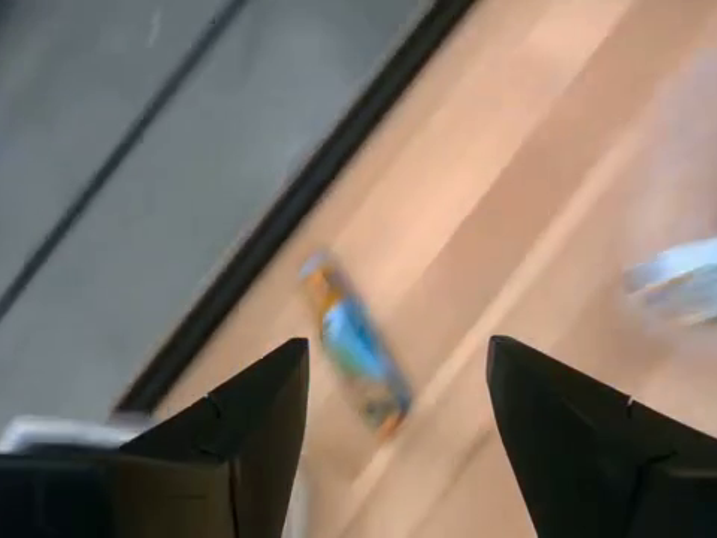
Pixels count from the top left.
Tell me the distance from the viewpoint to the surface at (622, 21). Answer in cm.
About 35.8 cm.
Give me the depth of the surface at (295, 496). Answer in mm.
About 298 mm.
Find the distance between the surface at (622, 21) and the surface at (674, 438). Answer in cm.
About 39.0 cm.
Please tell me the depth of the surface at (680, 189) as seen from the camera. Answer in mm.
About 311 mm.
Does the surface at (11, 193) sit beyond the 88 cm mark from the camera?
Yep.
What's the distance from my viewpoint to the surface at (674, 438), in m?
About 0.062 m.
